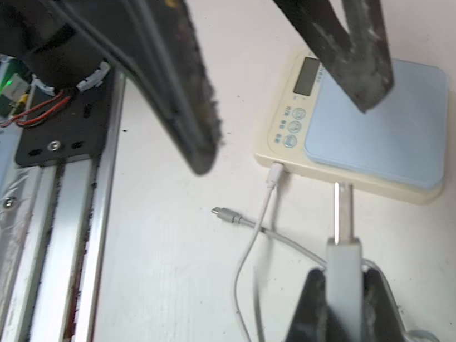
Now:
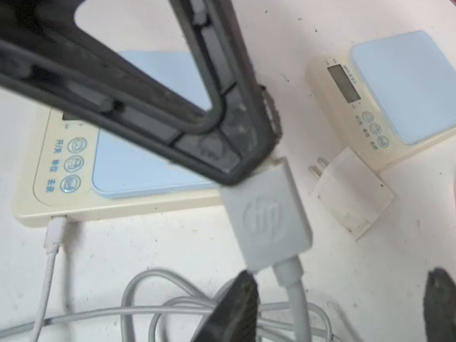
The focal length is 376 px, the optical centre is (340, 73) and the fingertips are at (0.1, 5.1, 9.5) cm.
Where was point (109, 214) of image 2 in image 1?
[310, 173]
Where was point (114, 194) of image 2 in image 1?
[317, 158]
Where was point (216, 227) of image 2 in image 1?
[386, 217]
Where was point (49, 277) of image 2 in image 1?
[266, 203]
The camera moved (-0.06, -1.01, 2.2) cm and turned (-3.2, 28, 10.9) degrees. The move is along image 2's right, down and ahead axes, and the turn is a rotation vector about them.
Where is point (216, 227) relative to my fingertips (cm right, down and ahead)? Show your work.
Same point in image 1: (386, 217)
Lens distortion: small
With the camera's turn undone = (386, 217) rotated by (3.2, -28, -10.9) degrees = (224, 205)
Parallax in y = 205 - 227 = -22 px
Pixels from centre = 205 - 73 = 132 px
Depth = (focal length * move down - pixels from centre * move ahead) / parallax = (376 * (-1.01) - 132 * 2.2) / (-22) = (-379.76 - 290.4) / (-22) = -670.16 / (-22) = 30.5 cm
Right of the camera: about -10.0 cm
Down from the camera: about 11.7 cm
From the fingertips = (right, down, depth) - fingertips = (-10.0, 11.7, 30.5) - (0.1, 5.1, 9.5) = (-10.1, 6.6, 21.0) cm
If I closed now, would that point be between the fingertips? no
